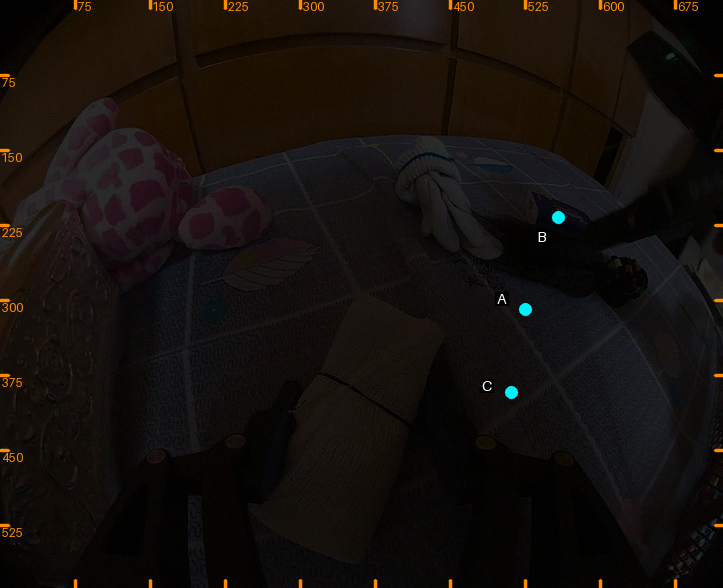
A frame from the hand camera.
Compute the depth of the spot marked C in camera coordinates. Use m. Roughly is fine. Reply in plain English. 0.12 metres, roughly.
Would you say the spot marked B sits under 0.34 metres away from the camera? yes
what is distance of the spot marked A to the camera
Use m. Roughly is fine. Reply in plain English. I'd say 0.15 metres.
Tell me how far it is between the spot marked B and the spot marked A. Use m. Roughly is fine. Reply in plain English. About 0.11 metres.
